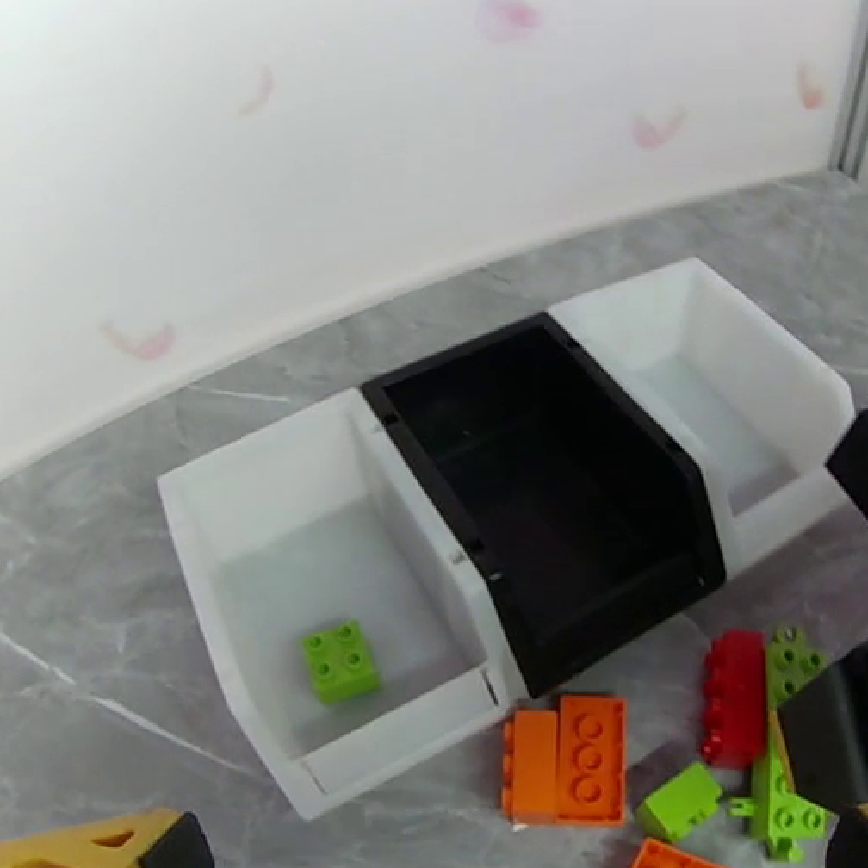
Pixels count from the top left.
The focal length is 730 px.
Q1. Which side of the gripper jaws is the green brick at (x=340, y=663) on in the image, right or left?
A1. left

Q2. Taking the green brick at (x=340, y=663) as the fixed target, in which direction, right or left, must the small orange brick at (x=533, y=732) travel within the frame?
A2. left

